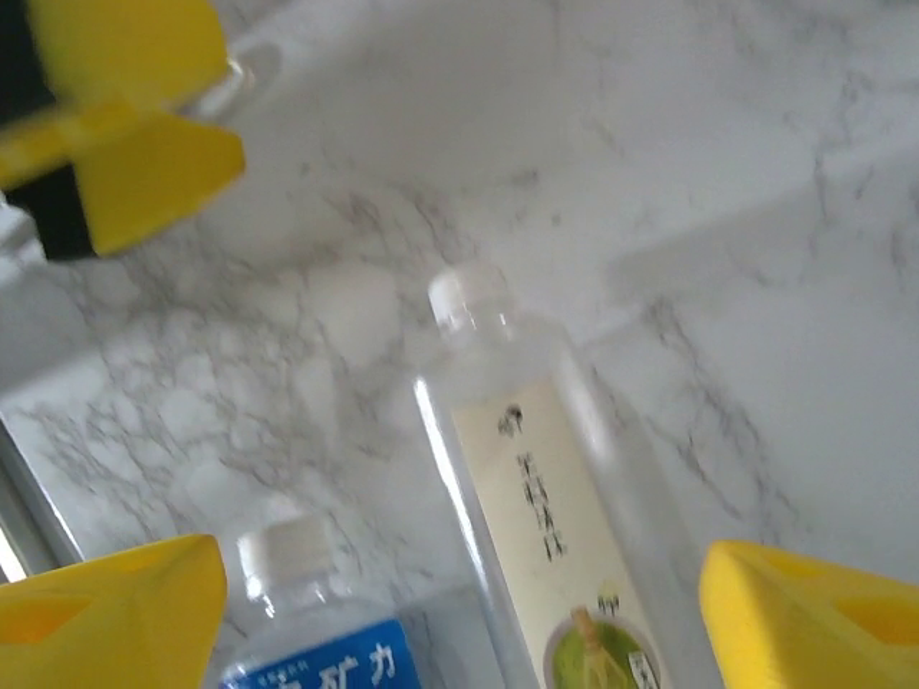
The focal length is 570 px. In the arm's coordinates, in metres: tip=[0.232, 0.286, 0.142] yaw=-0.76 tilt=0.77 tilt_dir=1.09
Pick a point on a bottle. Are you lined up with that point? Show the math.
Bottle: at (323, 639)
Going straight down, the gripper lands at: (528, 550)
Error right in the picture ≈ -0.068 m
Error up in the picture ≈ -0.029 m
Picture right, in the arm's axes = (cos(yaw), sin(yaw)) = (cos(-0.76), sin(-0.76)) = (0.725, -0.689)
Picture up, in the arm's axes = (-sin(yaw), cos(yaw)) = (0.689, 0.725)
Move = error right × picture right + error up × picture up = -0.068 × (0.725, -0.689) + (-0.029) × (0.689, 0.725) = (-0.069, 0.026) m
Goal = tip + move = (0.232, 0.286) + (-0.069, 0.026) = (0.163, 0.312) m
Distance to move = √((-0.069)² + 0.026²) = 0.074 m
Lined up (within 0.02 m)? 0.074 ≥ 0.02, so no
